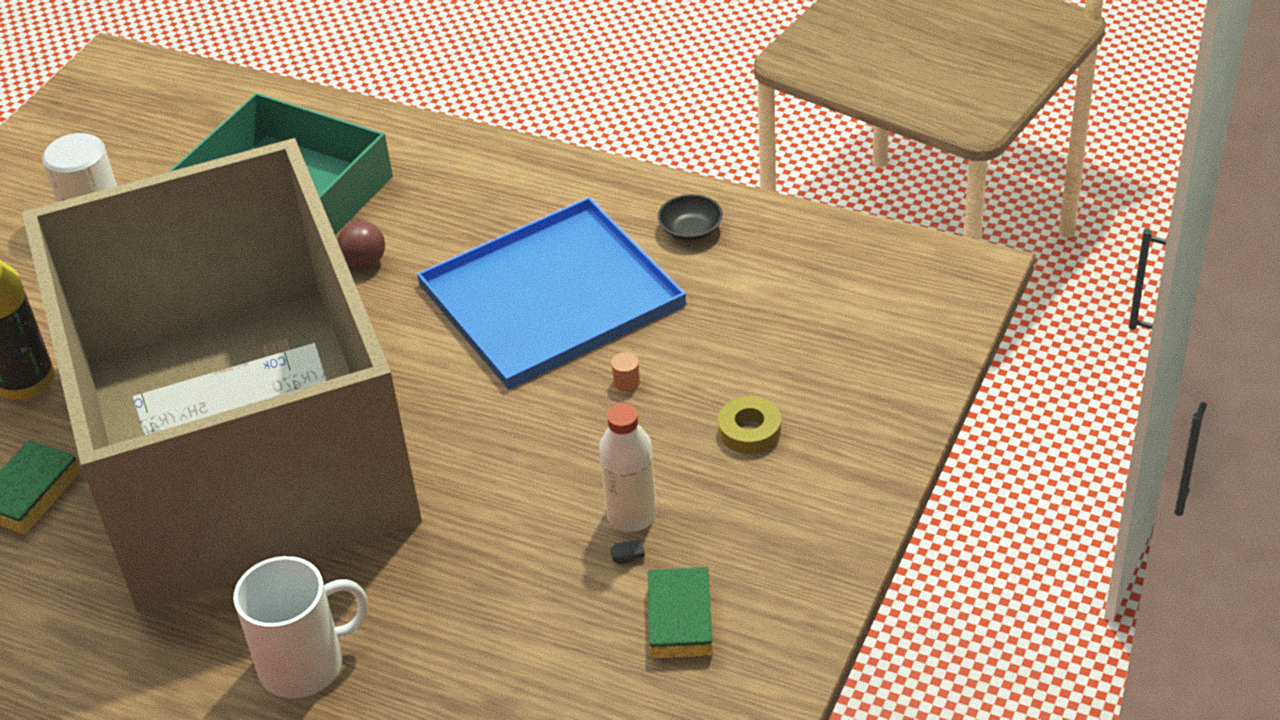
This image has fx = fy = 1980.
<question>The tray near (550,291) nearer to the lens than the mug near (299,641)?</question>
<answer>no</answer>
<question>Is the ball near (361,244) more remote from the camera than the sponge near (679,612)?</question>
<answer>yes</answer>
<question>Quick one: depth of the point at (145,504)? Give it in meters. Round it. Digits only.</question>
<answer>1.9</answer>
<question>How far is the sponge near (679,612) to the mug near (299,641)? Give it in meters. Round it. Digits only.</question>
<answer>0.4</answer>
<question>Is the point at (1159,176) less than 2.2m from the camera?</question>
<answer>no</answer>
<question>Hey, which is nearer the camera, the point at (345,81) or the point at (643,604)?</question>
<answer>point at (643,604)</answer>
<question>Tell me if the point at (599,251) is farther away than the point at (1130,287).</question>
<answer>no</answer>
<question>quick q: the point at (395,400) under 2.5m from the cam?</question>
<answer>yes</answer>
